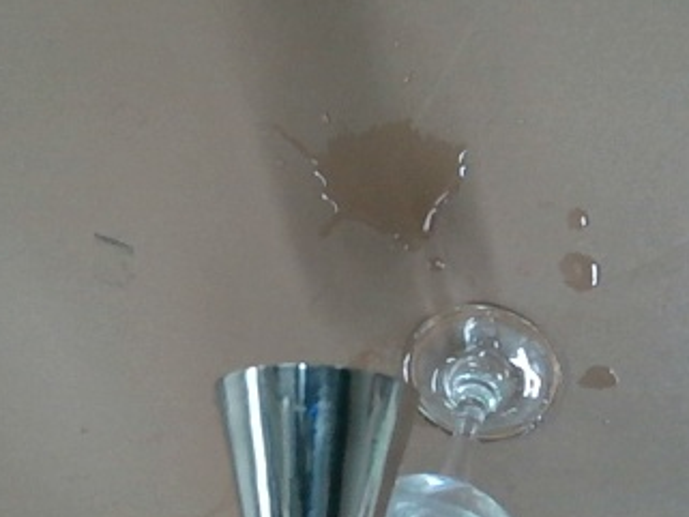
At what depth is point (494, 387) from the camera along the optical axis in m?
0.36

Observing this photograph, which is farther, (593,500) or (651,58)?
(593,500)

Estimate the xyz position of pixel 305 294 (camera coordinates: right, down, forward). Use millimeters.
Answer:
(-17, 17, 374)

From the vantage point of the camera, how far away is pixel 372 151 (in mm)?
338

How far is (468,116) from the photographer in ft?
1.06

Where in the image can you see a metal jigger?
(312, 488)

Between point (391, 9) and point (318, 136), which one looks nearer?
point (391, 9)

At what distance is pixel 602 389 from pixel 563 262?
0.201ft

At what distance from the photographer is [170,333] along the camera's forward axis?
0.40 meters

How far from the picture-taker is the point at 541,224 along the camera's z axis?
1.083ft

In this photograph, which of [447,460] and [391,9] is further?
[447,460]

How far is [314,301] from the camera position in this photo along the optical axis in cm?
37.4

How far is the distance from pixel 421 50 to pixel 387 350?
0.13 metres

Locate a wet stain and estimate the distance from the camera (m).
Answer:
(393, 187), 0.342 m

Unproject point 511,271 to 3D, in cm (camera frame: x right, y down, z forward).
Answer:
(6.9, 0.6, 34.2)

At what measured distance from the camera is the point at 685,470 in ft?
1.17

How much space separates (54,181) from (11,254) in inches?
2.02

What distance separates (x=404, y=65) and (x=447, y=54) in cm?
1.7

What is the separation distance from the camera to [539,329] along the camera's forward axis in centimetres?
34.8
